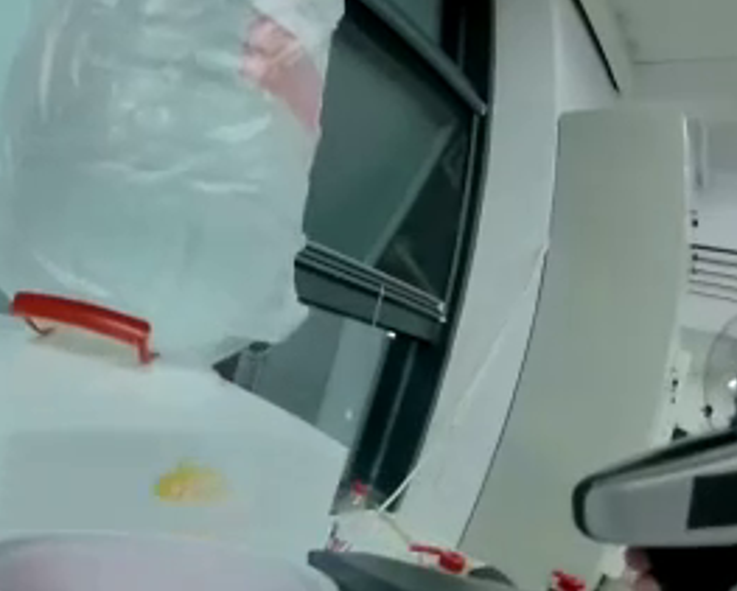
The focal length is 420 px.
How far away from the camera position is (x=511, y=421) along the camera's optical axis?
141.0 centimetres

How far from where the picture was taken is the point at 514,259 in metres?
1.544

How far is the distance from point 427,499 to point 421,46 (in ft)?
4.822

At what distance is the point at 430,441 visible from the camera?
1.533m

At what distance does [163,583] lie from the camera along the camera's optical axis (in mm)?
69

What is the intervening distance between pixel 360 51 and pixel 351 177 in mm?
402

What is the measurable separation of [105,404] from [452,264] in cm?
149.3

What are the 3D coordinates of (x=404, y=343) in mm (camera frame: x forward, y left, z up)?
(1667, -137, -174)

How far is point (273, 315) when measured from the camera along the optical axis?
334mm

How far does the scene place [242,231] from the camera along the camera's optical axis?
0.914ft

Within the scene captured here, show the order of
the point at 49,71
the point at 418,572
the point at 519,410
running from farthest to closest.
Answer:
the point at 519,410 → the point at 49,71 → the point at 418,572

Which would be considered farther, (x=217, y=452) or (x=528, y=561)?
(x=528, y=561)

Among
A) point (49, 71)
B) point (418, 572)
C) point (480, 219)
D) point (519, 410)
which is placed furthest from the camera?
point (480, 219)

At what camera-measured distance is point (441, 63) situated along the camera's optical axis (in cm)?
144.9

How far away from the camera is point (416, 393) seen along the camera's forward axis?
159.5cm

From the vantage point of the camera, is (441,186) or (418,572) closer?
(418,572)

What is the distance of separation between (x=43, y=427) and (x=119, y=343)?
101 mm

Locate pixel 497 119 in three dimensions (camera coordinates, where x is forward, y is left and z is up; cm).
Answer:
(169.1, -51.2, 64.9)

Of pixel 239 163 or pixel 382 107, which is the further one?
pixel 382 107

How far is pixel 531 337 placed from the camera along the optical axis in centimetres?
145.4

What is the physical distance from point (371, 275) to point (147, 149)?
1051 mm

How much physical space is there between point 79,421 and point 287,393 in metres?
1.460

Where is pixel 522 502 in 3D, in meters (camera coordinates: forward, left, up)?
(1.321, -0.514, -0.607)
